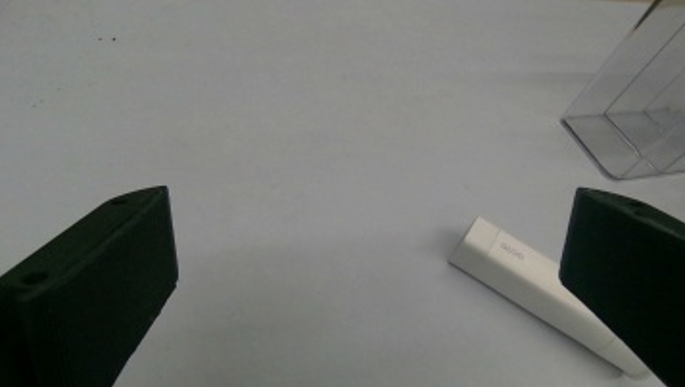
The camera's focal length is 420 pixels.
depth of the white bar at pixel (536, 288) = 17.9 cm
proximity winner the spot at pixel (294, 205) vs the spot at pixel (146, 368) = the spot at pixel (146, 368)
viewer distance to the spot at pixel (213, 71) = 25.2 cm
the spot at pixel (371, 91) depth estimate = 27.2 cm
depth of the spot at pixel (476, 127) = 27.0 cm
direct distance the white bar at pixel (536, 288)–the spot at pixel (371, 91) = 15.6 cm
